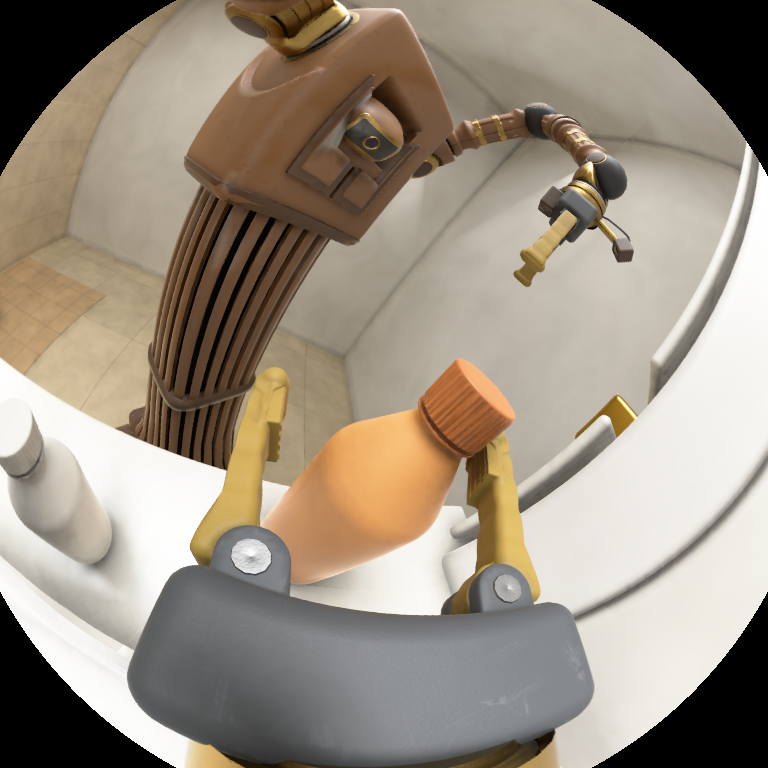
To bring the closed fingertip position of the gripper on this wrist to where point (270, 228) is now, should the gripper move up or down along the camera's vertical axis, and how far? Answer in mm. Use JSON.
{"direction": "up", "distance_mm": 251}

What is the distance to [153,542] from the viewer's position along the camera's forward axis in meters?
0.12

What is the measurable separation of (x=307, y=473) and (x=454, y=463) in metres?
0.08

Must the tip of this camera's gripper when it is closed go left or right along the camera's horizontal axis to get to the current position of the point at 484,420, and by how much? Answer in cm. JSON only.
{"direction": "right", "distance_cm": 3.7}

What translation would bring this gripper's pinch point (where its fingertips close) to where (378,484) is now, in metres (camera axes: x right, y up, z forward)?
(-0.003, -0.022, -0.031)

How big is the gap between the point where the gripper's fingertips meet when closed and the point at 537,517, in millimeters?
207

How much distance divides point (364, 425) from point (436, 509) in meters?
0.05

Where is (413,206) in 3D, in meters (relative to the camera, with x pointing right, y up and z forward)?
(0.222, 1.334, 1.659)

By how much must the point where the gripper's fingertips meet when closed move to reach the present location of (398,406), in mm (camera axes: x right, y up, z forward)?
(84, -111, 1390)

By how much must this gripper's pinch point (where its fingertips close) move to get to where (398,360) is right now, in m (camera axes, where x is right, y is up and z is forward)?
(0.093, 0.172, 1.562)

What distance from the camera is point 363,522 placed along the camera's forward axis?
0.10 m

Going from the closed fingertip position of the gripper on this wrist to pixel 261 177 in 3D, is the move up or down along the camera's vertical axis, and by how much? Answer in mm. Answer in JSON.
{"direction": "up", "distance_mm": 264}

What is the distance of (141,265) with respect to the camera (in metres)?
1.34

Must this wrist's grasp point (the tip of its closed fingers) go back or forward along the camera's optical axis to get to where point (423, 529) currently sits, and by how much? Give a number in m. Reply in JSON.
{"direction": "back", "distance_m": 0.022}

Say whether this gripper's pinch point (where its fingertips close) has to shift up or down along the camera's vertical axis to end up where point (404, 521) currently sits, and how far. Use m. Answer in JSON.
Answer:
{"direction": "down", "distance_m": 0.040}

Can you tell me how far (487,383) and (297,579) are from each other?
18.9 centimetres

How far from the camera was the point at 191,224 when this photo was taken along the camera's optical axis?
28.9 centimetres

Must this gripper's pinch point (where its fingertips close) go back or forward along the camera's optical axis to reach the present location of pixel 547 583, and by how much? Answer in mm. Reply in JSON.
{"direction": "forward", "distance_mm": 33}

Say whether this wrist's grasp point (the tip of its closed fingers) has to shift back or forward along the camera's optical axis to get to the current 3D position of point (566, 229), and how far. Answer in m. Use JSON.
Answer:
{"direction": "forward", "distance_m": 0.076}

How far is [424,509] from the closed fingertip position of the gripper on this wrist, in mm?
49
